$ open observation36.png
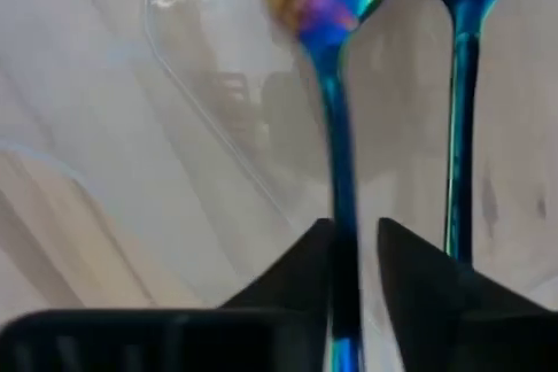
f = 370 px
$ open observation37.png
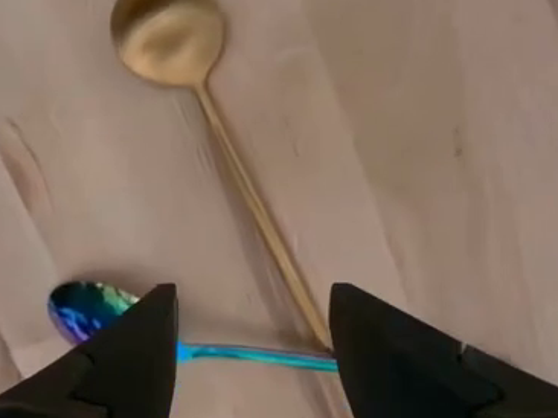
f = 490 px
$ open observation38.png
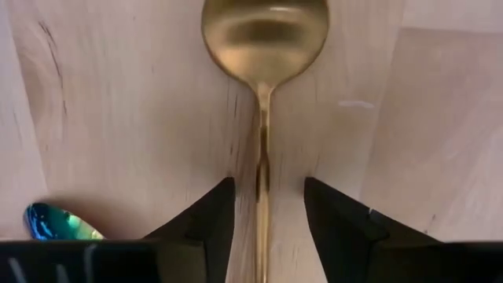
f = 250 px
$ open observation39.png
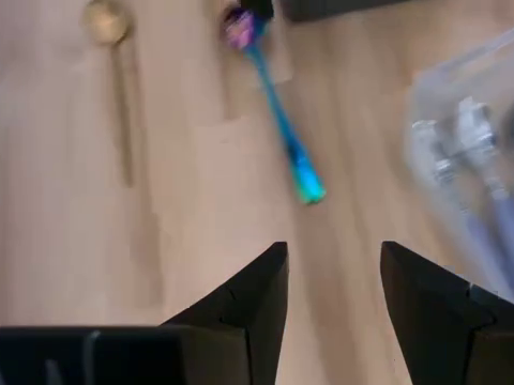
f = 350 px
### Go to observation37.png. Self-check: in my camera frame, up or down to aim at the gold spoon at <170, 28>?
up

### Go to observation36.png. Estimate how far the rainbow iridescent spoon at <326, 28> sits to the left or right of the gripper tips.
left 1.0 cm

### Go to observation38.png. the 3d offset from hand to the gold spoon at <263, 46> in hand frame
left 0.6 cm, up 5.6 cm and back 0.7 cm

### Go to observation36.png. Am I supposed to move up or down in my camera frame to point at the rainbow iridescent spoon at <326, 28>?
up

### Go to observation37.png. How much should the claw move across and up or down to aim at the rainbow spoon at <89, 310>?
left 6.4 cm and down 5.5 cm

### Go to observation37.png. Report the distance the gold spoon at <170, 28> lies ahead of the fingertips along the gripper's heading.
approx. 8.5 cm

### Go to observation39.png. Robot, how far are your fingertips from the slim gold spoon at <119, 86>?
approx. 29.5 cm

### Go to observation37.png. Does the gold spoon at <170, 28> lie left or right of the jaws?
left

